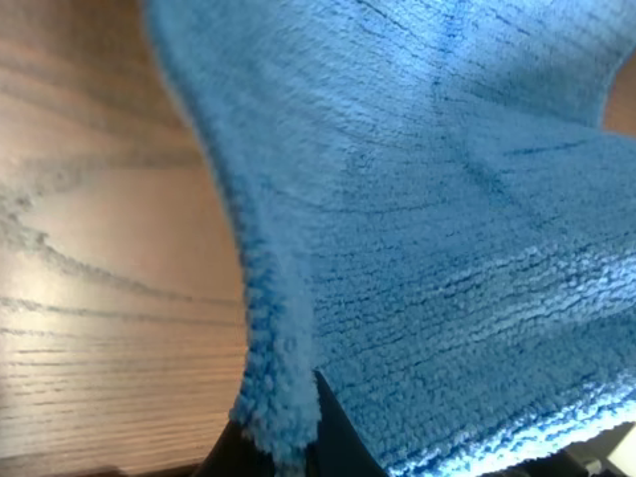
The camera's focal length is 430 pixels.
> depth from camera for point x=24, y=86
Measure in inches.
Approx. 5.1in
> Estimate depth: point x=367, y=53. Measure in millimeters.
Approx. 182mm
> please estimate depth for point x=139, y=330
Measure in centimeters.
Approx. 19.4cm
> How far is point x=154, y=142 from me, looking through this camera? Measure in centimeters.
Approx. 15.8cm
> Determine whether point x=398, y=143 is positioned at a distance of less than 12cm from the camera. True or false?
False
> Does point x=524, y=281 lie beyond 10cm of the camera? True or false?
True
